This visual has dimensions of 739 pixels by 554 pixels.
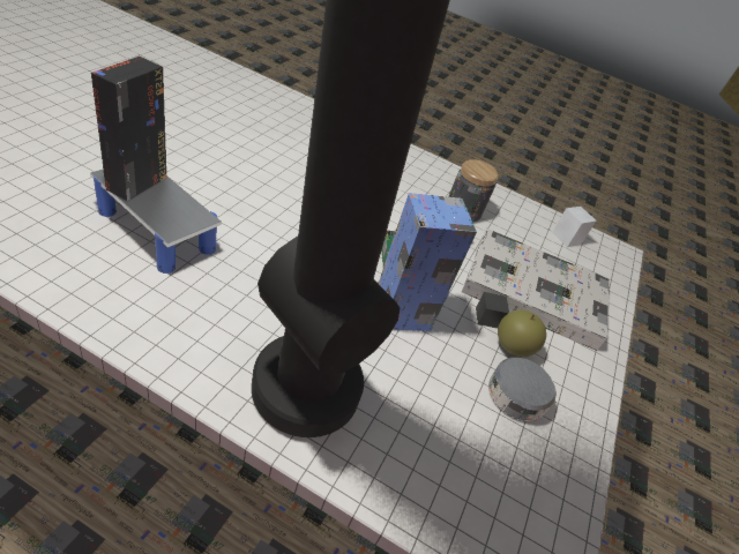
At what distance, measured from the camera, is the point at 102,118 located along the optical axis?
67.6 centimetres

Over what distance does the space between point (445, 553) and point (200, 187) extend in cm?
67.3

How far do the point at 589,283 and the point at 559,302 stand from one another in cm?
9.6

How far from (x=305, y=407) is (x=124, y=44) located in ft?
3.410

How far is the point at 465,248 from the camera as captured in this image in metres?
0.680

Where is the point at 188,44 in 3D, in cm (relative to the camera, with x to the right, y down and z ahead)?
(-43.9, -56.6, 130.0)

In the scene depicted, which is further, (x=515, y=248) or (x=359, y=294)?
(x=515, y=248)

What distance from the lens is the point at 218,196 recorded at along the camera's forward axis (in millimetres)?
904

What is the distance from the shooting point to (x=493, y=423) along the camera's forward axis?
69.7 centimetres

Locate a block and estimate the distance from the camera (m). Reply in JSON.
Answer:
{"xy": [491, 309], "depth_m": 0.800}

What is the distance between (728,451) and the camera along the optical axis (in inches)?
73.49

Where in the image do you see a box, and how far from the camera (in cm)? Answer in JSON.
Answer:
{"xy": [426, 257], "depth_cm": 68.1}

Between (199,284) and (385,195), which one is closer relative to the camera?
(385,195)

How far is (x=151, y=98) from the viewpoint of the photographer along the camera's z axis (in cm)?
70.0

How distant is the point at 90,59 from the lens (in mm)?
1139

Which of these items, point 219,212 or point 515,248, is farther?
point 515,248

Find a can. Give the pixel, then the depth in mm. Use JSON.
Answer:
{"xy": [522, 389], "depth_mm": 703}

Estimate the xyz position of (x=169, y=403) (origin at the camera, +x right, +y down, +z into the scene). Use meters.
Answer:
(-0.232, 0.147, 0.620)

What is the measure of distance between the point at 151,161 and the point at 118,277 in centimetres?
17.1

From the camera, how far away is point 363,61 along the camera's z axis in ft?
1.122
